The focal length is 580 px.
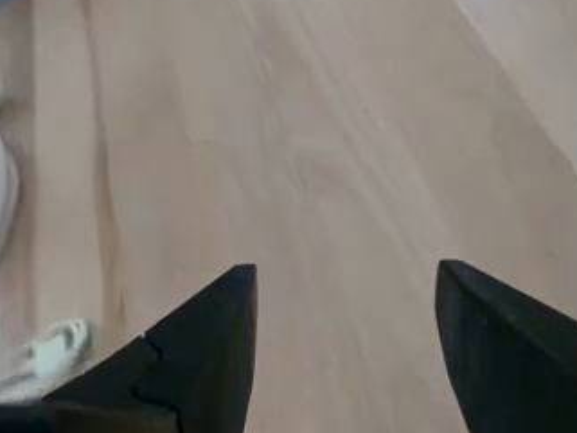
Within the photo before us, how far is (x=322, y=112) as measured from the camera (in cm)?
25.9

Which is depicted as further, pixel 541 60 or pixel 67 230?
pixel 67 230

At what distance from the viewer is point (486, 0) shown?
24.9 cm

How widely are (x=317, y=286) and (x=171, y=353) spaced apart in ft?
0.515

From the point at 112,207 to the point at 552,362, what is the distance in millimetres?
248

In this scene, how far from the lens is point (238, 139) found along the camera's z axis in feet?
0.892

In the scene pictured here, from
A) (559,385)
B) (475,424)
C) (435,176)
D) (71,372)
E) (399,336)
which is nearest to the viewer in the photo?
(559,385)

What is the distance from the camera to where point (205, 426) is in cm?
6.8

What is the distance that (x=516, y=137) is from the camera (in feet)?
0.713

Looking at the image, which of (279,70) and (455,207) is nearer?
(455,207)

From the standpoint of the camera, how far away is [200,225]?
0.848ft

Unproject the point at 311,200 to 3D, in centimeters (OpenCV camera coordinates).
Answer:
(1.0, -0.7, 24.1)

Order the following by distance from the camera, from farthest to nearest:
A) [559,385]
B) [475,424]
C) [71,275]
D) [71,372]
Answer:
[71,275] → [71,372] → [475,424] → [559,385]

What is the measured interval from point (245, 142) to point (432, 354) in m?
0.128

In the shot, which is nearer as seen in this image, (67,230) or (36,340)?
(36,340)

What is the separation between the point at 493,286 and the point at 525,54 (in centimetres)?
17.1

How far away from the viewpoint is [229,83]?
0.953ft

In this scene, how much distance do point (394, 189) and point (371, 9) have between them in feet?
0.327

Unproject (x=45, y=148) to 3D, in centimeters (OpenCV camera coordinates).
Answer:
(-13.7, -3.9, 32.6)

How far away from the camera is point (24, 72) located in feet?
1.209

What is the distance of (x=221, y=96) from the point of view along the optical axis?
0.289 m

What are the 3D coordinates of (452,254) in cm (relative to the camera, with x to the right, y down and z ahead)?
(5.8, 1.3, 20.8)

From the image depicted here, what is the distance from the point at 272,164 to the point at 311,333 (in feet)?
0.260
